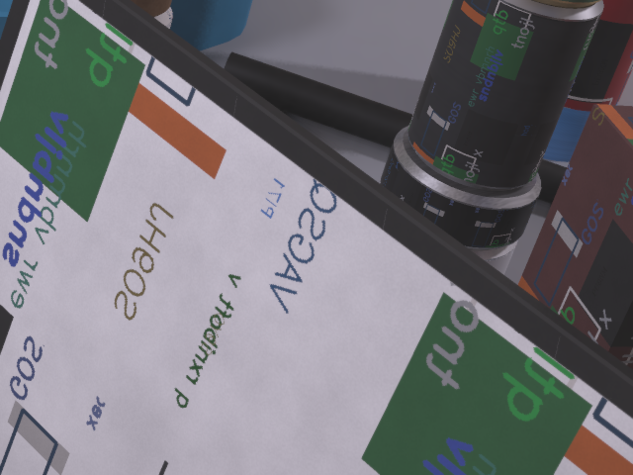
- Of the spot at pixel 556,37 and the spot at pixel 110,143, which has the smaller depth? Reply in plain English.
- The spot at pixel 110,143, I think.
- which is deeper the spot at pixel 201,402 or the spot at pixel 533,142
Reply in plain English.
- The spot at pixel 533,142 sits farther back.
- How far do you reckon the spot at pixel 533,142 is from the spot at pixel 391,63, in inches? Reply in plain English.
- The distance is about 11.3 in.
- Need the camera-distance difference: the spot at pixel 602,24 minus the spot at pixel 145,325. (in inches) Reply in plain English.
- By about 16.1 in.
- i need the depth for the spot at pixel 391,63
(in inches) Reply in plain English.
- Looks like 41.7 in.
